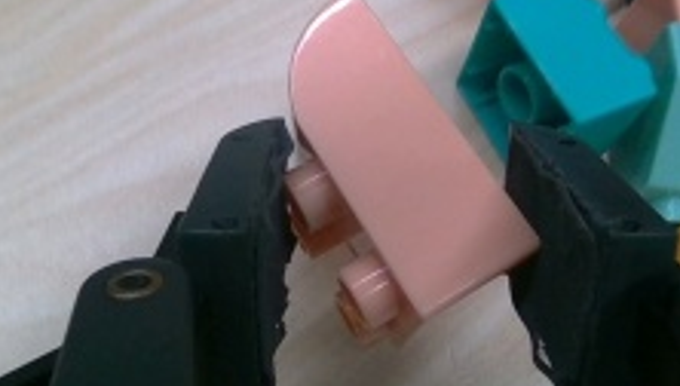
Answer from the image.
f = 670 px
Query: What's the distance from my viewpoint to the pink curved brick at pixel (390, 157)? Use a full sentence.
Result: The pink curved brick at pixel (390, 157) has a depth from the camera of 0.092 m.
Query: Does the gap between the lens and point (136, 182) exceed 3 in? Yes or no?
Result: yes
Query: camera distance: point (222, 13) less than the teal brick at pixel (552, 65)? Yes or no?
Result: no
